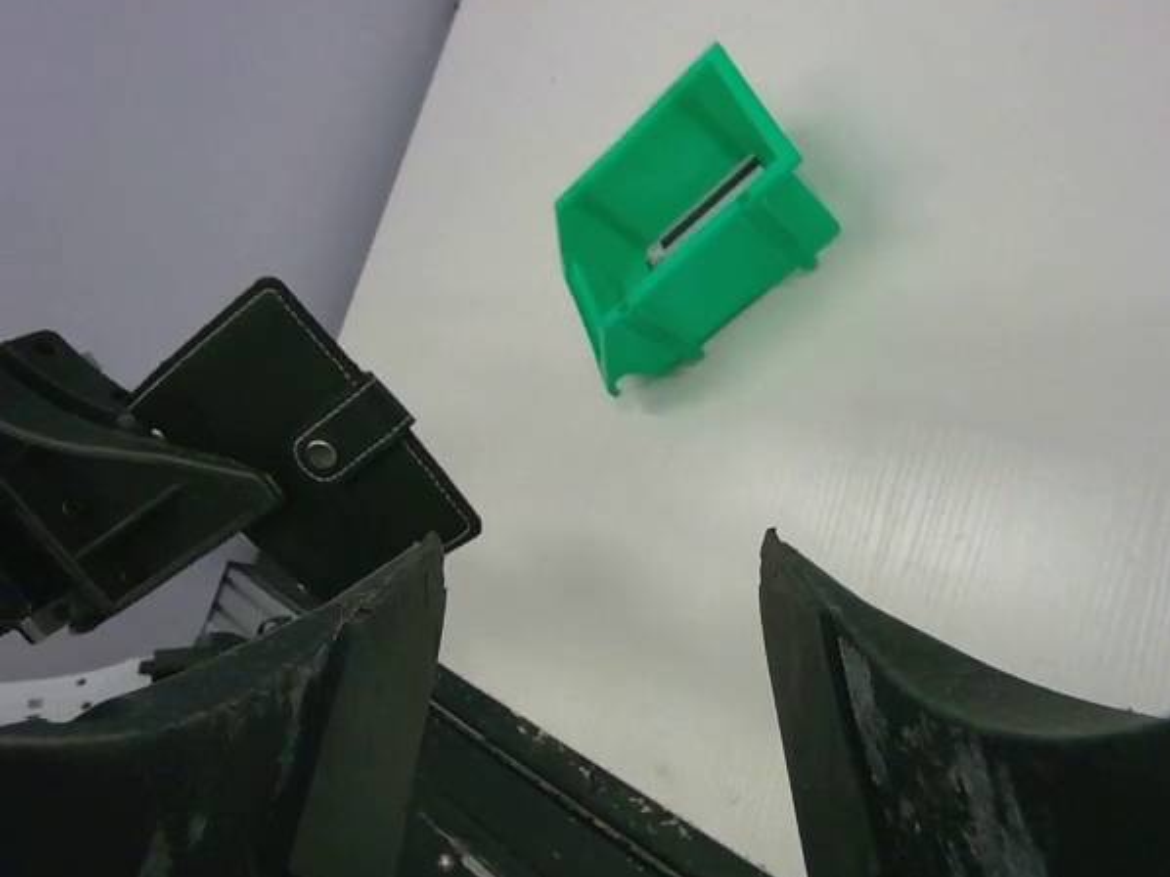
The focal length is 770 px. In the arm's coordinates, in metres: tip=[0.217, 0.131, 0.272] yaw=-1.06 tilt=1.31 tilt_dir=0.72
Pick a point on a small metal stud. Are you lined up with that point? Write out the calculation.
Small metal stud: pixel (317, 453)
Going straight down, the gripper lands at: (985, 660)
Offset right in the image ≈ -0.129 m
Offset up in the image ≈ 0.056 m
Image right, in the arm's axes = (cos(yaw), sin(yaw)) = (cos(-1.06), sin(-1.06)) = (0.489, -0.872)
Image up, in the arm's axes = (-sin(yaw), cos(yaw)) = (0.872, 0.489)
Move = offset right × image right + offset up × image up = -0.129 × (0.489, -0.872) + 0.056 × (0.872, 0.489) = (-0.014, 0.140) m
Goal = tip + move = (0.217, 0.131) + (-0.014, 0.140) = (0.203, 0.271) m
Length of the move = √((-0.014)² + 0.140²) = 0.141 m
Lined up (within 0.02 m)? 0.141 ≥ 0.02, so no
